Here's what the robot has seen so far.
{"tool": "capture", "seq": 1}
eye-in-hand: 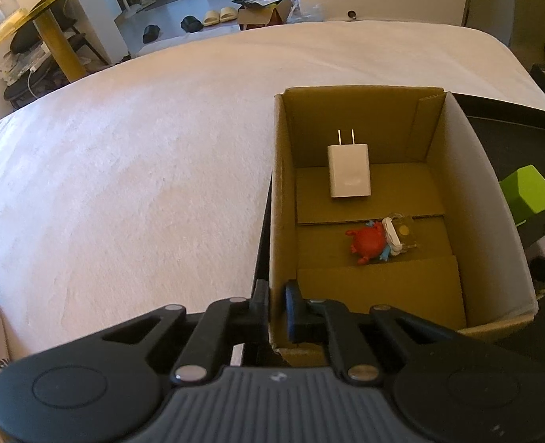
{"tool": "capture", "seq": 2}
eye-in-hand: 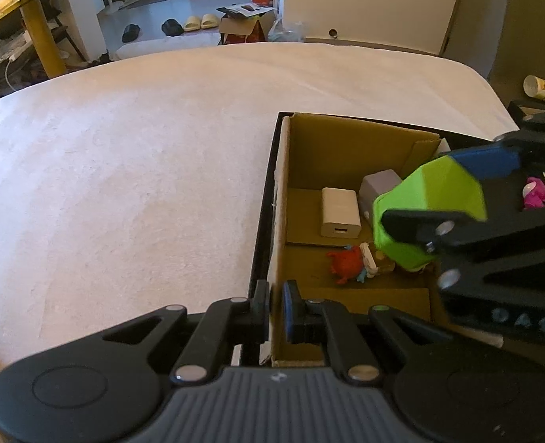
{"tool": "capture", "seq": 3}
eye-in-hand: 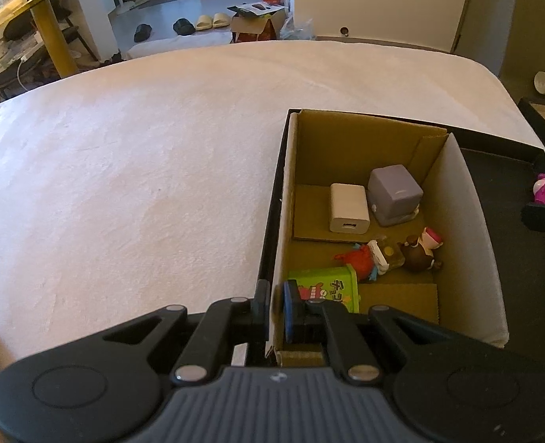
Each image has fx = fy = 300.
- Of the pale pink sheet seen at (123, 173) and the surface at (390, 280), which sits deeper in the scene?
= pale pink sheet seen at (123, 173)
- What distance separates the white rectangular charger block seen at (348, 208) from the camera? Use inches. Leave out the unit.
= 10.9
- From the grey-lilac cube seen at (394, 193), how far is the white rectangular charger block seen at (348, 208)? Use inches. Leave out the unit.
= 1.8
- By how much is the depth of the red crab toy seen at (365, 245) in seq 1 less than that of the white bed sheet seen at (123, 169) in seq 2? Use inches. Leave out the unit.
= 5.1
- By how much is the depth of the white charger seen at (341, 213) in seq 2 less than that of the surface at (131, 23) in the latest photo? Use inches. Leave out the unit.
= 63.1
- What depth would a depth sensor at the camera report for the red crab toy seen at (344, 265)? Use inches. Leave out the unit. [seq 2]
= 9.9
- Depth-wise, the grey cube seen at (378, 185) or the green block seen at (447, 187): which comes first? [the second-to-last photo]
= green block
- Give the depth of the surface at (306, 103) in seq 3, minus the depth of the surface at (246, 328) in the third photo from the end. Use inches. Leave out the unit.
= 12.5
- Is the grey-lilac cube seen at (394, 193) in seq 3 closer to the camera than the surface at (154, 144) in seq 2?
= yep
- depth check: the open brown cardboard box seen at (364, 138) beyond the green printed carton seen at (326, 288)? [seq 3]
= yep
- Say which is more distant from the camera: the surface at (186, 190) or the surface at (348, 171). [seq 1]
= surface at (186, 190)
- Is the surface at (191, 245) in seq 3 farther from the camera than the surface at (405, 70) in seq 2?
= nope
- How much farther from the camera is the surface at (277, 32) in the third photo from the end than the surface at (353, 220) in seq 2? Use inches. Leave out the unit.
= 8.8
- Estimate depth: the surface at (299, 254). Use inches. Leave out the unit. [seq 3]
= 10.9
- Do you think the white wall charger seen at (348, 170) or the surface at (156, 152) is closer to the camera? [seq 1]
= white wall charger seen at (348, 170)
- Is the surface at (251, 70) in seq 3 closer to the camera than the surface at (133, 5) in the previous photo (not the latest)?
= yep
